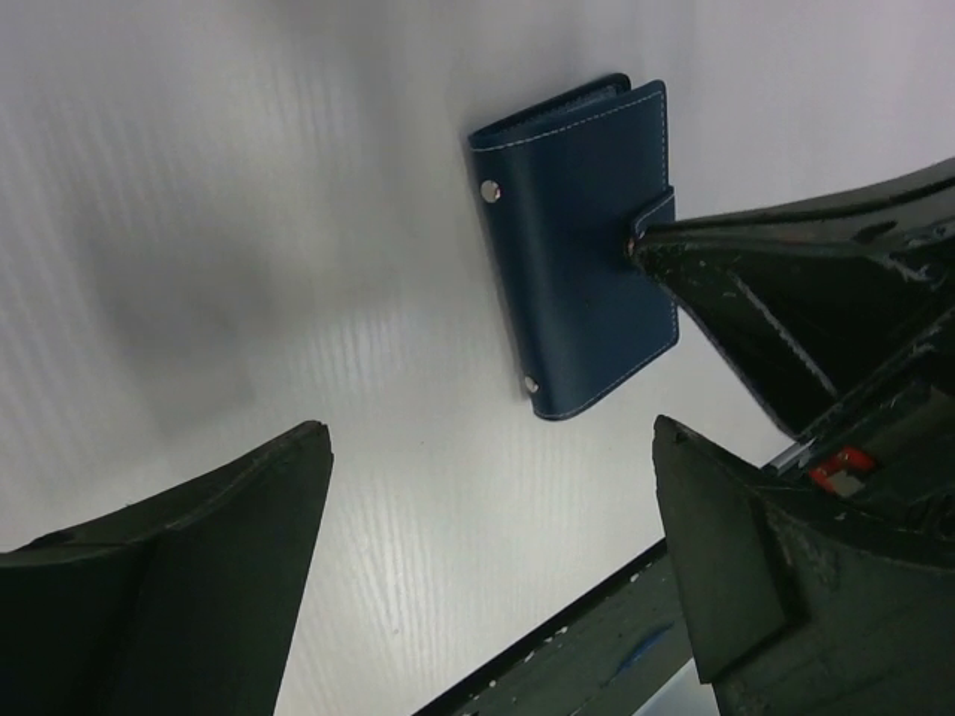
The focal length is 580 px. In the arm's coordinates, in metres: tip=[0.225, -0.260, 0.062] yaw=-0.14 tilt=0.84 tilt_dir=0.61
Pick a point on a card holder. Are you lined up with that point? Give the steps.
Card holder: pixel (572, 172)
Where the gripper would land if lowered straight down: (392, 378)
Error right in the picture ≈ 0.056 m
Error up in the picture ≈ 0.062 m
Picture right, in the arm's axes = (cos(yaw), sin(yaw)) = (cos(-0.14), sin(-0.14)) = (0.990, -0.140)
Picture up, in the arm's axes = (-sin(yaw), cos(yaw)) = (0.140, 0.990)
Move = error right × picture right + error up × picture up = 0.056 × (0.990, -0.140) + 0.062 × (0.140, 0.990) = (0.064, 0.054) m
Goal = tip + move = (0.225, -0.260) + (0.064, 0.054) = (0.289, -0.206) m
Length of the move = √(0.064² + 0.054²) = 0.084 m
Lined up (within 0.02 m)? 0.084 ≥ 0.02, so no
